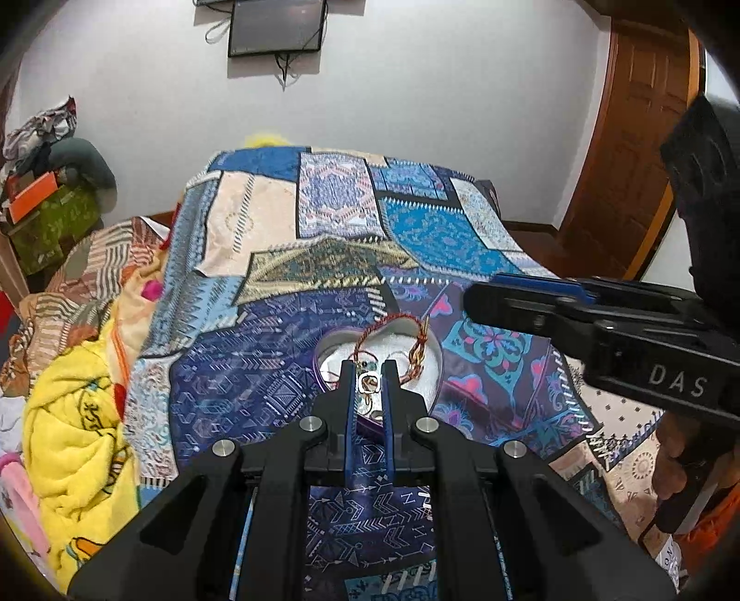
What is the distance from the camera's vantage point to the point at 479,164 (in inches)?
58.19

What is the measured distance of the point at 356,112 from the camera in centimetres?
114.4

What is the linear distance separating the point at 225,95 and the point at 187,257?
1.06 metres

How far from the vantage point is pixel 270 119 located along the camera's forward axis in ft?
3.48

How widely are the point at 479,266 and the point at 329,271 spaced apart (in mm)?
305

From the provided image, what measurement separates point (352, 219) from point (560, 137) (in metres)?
1.87

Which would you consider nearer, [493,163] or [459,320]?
[459,320]

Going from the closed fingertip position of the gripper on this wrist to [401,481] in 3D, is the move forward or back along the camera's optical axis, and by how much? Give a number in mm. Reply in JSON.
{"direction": "back", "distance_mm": 62}

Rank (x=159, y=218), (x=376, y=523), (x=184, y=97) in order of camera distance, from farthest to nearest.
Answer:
(x=184, y=97) → (x=159, y=218) → (x=376, y=523)

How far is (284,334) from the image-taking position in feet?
0.79

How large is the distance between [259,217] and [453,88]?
4.233 feet

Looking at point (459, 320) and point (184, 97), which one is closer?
point (459, 320)

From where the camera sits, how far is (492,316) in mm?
112

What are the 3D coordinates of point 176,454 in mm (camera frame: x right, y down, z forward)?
(-158, 128, 165)

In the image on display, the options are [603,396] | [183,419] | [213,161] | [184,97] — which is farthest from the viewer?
[184,97]

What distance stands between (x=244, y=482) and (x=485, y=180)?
5.851 feet

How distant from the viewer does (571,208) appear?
1.71 m

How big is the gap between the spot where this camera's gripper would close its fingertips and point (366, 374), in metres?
0.08

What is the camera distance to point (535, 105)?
1234 millimetres

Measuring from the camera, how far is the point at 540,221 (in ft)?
6.30

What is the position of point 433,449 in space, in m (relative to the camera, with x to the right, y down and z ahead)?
(0.018, 0.043, 0.071)

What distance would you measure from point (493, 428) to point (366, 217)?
1.495ft

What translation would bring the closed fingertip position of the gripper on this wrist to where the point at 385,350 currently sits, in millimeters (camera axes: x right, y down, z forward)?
(12, 7, 95)

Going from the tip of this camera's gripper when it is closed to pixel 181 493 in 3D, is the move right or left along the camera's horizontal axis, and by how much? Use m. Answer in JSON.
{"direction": "left", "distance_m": 0.046}

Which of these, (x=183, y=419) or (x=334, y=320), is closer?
(x=183, y=419)

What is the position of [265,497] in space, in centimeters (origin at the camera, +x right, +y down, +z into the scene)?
(-2.4, 4.6, 5.0)

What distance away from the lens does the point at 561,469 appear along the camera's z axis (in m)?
0.18
